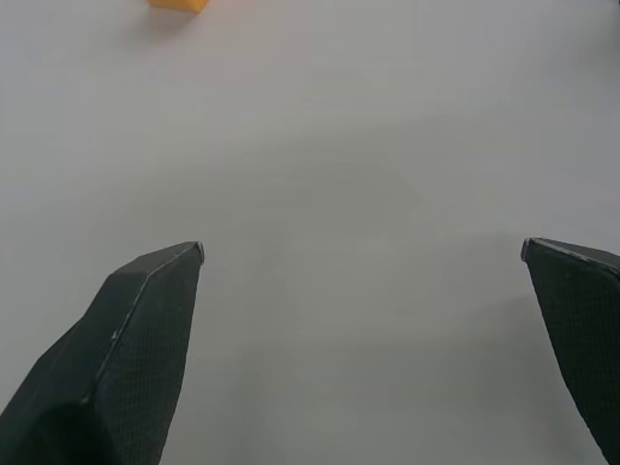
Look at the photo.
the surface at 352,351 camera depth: 4.2in.
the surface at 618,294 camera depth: 2.8in.
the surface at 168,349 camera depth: 3.1in.
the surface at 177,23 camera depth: 7.4in.
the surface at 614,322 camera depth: 2.8in.
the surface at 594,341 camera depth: 3.0in.
